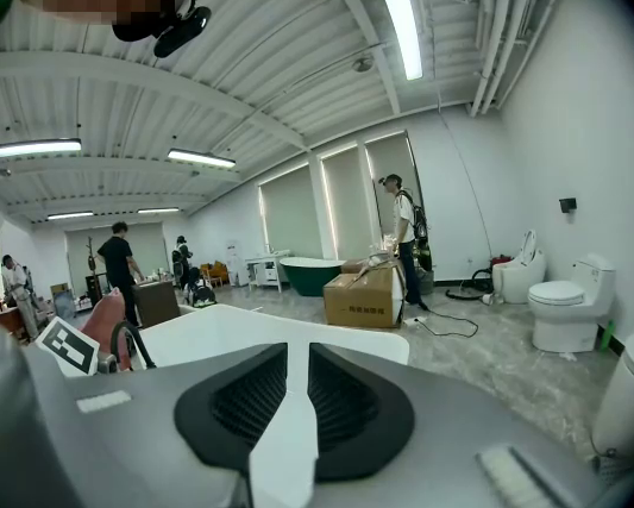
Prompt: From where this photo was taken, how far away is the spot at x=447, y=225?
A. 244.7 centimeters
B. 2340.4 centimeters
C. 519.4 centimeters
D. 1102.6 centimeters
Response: A

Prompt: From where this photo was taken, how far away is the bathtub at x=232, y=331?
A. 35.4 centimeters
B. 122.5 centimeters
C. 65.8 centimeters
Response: B

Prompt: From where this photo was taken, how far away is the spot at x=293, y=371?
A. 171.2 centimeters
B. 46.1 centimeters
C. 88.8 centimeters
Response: C

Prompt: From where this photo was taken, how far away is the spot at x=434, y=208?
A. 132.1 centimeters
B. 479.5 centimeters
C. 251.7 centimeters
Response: C

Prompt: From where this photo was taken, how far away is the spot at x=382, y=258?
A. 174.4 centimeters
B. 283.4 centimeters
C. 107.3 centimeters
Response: A

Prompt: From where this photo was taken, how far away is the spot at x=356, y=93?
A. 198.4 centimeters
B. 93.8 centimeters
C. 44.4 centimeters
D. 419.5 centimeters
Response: A

